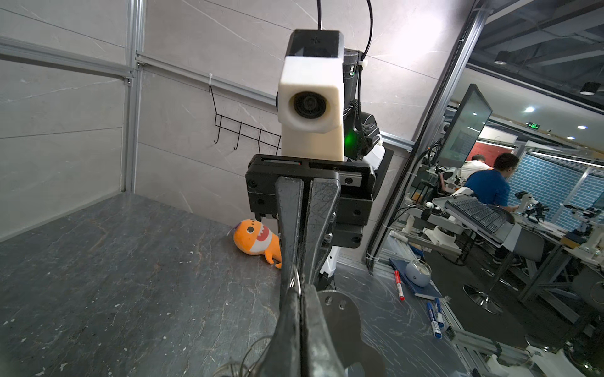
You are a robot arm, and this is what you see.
Range to the point at (106,174) in m?
=> The distance between the lens and the point at (106,174) is 0.768 meters.
In terms of distance from the camera, does the point at (363,176) exceed the point at (458,208)?
=> no
what is distance of the point at (422,22) to the camera
Measure in m.
=> The photo places the point at (422,22) at a depth of 0.641 meters.
If you measured from the camera, would the point at (359,148) or the point at (66,194) be closer?
=> When the point at (359,148) and the point at (66,194) are compared by distance to the camera, the closer is the point at (359,148).
From the camera, how far is the point at (380,238) in m?
=> The depth of the point at (380,238) is 0.816 meters.
